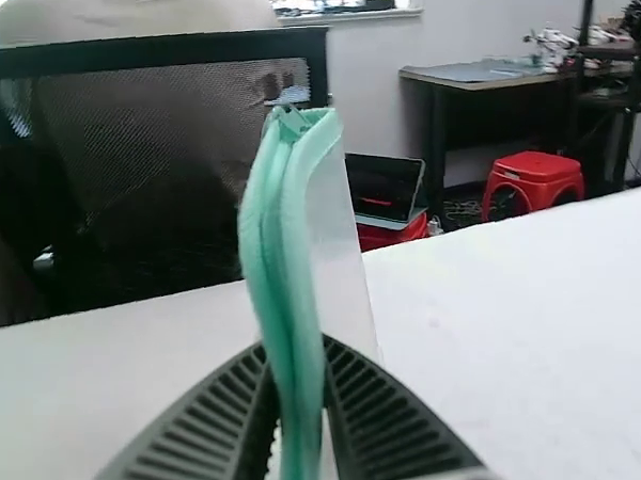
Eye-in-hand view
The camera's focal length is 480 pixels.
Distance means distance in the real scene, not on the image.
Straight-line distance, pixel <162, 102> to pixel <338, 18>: 169.4 cm.
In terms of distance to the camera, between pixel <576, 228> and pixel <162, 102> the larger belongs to pixel <162, 102>.
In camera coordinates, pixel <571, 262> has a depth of 48.4 cm.
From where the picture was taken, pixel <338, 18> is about 213.1 cm away.
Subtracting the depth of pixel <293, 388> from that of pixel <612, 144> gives 190.4 cm.
